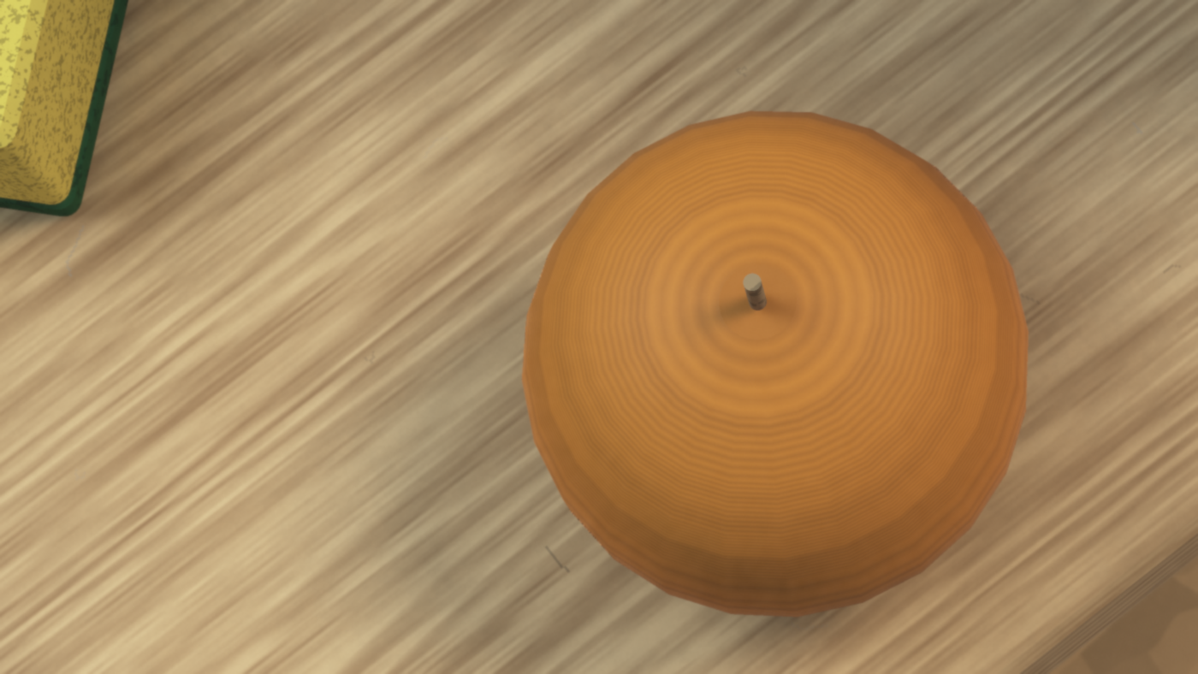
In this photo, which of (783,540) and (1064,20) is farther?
(1064,20)

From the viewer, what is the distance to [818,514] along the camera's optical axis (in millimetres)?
448

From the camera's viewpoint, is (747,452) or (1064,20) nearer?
(747,452)

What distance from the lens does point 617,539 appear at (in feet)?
1.523

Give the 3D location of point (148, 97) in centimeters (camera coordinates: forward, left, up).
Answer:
(54.0, 7.7, 4.1)

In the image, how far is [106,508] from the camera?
52.2cm

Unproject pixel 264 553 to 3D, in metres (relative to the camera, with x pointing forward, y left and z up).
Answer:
(0.517, 0.054, -0.035)

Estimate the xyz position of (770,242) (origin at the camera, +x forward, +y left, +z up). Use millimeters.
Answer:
(448, -24, 13)

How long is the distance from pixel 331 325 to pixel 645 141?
0.060m

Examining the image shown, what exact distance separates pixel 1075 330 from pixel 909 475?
2.85 inches

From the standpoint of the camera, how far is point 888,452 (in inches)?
17.57

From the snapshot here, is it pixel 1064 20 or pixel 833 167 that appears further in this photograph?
pixel 1064 20

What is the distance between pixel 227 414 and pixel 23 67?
6.7 cm

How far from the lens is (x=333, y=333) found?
0.525m

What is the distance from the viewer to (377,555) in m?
0.515

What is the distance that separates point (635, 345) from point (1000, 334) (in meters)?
0.054

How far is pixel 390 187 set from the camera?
0.531 metres

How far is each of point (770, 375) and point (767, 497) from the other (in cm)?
1.8

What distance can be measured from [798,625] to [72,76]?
14.9 centimetres

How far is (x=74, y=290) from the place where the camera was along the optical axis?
0.533 meters

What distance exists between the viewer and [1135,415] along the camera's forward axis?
19.89 inches
